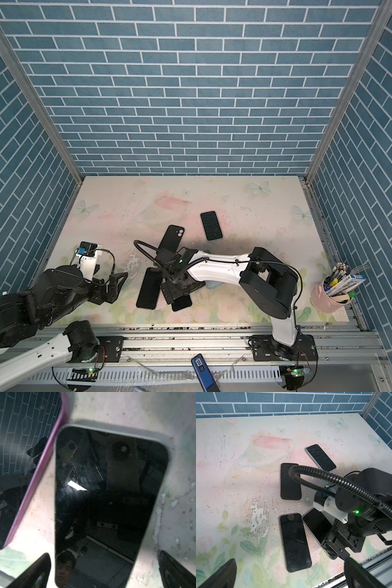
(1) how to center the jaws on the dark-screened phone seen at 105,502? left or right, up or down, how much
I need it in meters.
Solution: 0.003 m right and 0.044 m up.
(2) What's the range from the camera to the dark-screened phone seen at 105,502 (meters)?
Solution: 0.086 m.
